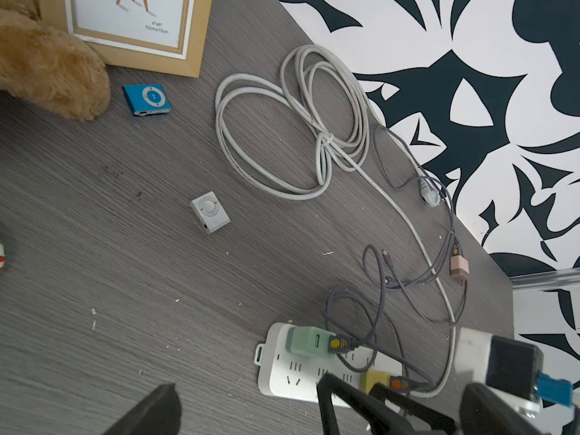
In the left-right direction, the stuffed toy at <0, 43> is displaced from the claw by 221 millimeters left.
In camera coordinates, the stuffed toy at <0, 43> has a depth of 206 millimeters.
